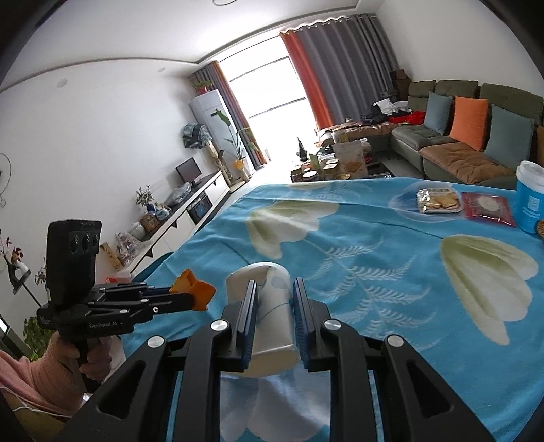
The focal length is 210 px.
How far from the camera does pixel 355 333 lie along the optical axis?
7.1 centimetres

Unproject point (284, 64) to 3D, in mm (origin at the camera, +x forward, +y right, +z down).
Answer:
(2711, 167, -2944)

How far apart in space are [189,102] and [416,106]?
3478mm

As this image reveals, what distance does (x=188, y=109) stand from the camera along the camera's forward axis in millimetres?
2855

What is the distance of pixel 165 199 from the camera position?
89.66 inches

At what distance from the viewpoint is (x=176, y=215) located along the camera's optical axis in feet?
6.583

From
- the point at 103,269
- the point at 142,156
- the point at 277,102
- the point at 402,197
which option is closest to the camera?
the point at 402,197

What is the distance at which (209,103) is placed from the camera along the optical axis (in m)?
2.807

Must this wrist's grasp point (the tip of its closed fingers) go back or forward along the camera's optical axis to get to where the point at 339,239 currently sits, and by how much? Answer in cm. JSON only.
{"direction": "forward", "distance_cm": 11.3}

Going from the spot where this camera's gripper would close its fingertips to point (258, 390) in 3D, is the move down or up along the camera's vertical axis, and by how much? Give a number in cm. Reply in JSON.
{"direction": "down", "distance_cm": 8.4}

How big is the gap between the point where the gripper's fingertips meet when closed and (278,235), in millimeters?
170

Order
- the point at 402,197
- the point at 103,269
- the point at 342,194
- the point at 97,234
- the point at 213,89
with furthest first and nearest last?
the point at 213,89 → the point at 103,269 → the point at 342,194 → the point at 402,197 → the point at 97,234

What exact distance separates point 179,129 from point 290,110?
1.962 metres

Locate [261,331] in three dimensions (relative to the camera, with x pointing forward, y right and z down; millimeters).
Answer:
(99, -7, 49)

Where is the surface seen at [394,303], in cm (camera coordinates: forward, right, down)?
(14.9, 10.1, 5.7)

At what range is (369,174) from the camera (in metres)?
1.025

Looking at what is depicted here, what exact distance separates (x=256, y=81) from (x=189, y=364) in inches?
160.88

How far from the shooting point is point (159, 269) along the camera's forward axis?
14.05 inches

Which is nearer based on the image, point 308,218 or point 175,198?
point 308,218

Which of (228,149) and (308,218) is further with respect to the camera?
(228,149)

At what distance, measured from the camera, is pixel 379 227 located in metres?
0.231

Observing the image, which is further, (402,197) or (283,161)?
(283,161)

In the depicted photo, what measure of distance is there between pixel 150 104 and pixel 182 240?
2.025 m

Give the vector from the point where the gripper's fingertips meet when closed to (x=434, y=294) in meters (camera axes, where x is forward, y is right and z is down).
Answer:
(0.005, 0.135, 0.013)

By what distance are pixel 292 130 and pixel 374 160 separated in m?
2.754

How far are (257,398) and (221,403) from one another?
0.033 m

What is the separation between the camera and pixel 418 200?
0.234 metres
